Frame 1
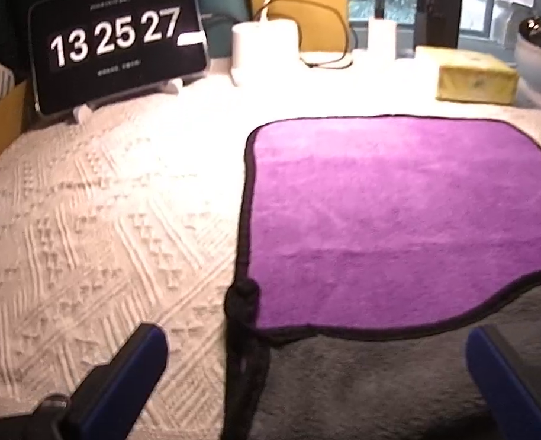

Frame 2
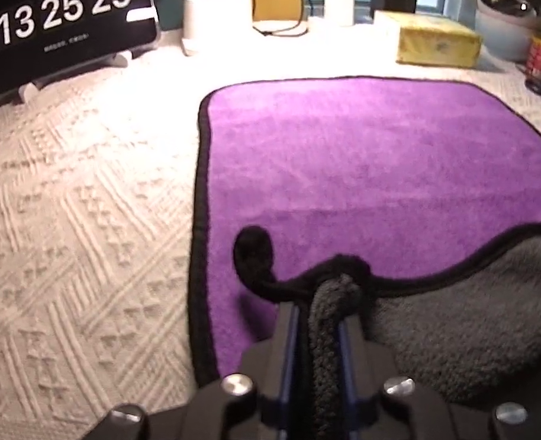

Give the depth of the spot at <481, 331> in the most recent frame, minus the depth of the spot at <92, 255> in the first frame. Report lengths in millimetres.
-124 mm

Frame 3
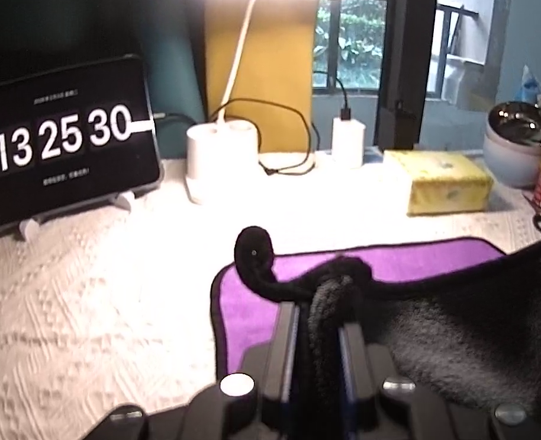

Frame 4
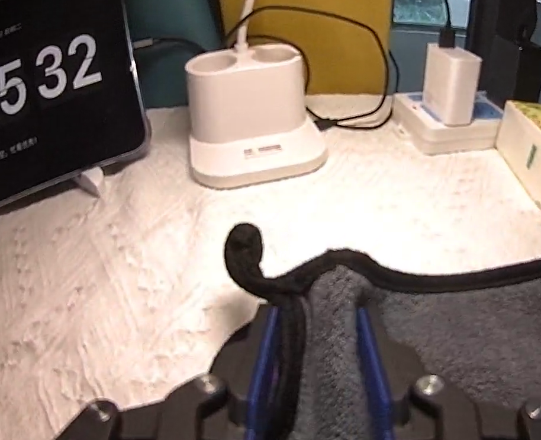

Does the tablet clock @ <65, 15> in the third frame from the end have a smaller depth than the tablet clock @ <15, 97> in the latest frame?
No

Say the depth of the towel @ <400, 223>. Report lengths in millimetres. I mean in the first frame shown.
232 mm

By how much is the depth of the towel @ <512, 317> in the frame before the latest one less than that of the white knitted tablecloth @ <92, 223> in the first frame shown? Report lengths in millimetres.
117 mm

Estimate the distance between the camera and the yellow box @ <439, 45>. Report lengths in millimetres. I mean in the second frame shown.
373 mm

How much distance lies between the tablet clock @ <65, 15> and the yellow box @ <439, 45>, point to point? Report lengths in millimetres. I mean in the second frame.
479 mm

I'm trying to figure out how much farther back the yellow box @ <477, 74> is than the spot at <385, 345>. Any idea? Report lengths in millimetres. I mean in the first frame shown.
214 mm

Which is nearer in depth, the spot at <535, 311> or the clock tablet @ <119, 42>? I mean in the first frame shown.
The spot at <535, 311>

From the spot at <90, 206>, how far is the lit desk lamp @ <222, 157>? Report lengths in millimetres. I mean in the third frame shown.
186 mm

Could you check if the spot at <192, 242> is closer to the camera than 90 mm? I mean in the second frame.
No

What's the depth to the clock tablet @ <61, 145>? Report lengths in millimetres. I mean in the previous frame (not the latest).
395 mm

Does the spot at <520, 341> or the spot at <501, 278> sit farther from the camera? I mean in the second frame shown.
The spot at <501, 278>

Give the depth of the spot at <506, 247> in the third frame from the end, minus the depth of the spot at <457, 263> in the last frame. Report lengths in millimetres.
-45 mm

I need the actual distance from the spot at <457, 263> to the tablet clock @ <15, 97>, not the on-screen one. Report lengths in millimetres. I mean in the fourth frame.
347 mm

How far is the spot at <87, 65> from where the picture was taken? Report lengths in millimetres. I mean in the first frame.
422 mm

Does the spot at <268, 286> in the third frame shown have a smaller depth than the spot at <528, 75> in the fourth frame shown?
Yes

